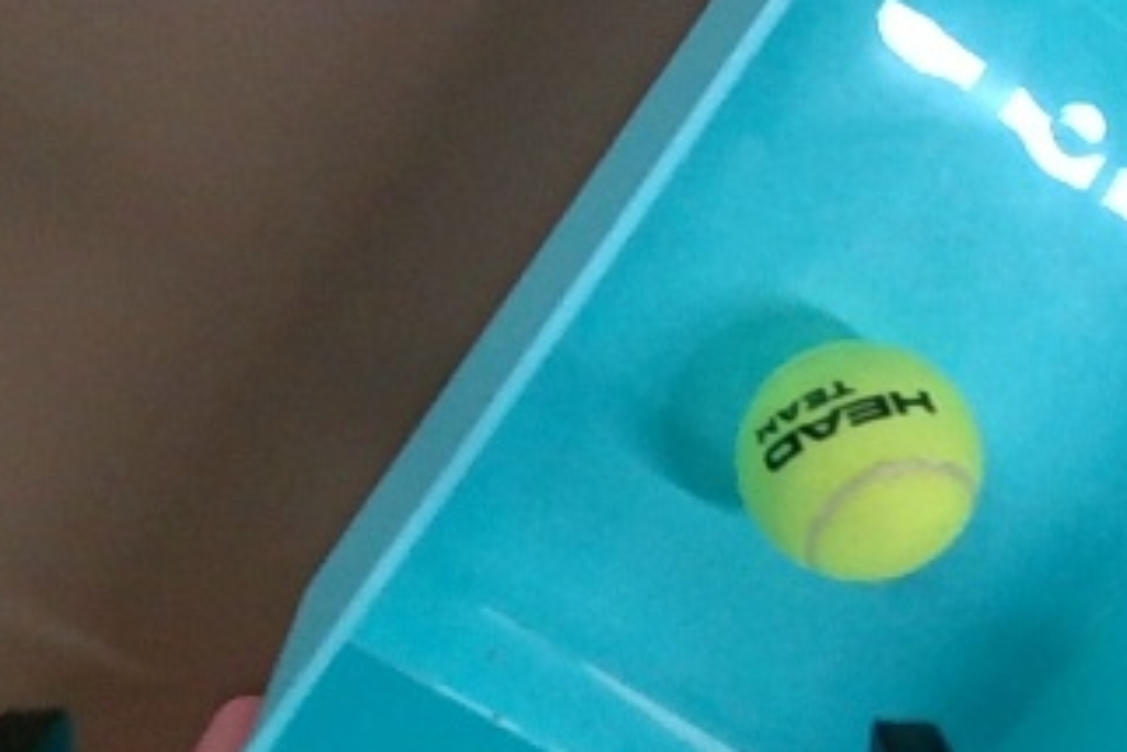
Prompt: Would the tape go between two walls 4 cm apart? True or false? If something is missing from the image, reply "NOT_FOUND".
Response: NOT_FOUND

Prompt: What distance separates the tennis ball from the camera (centimeters)? A rough figure will do. If something is missing from the image, reply "NOT_FOUND".
Response: 34 cm

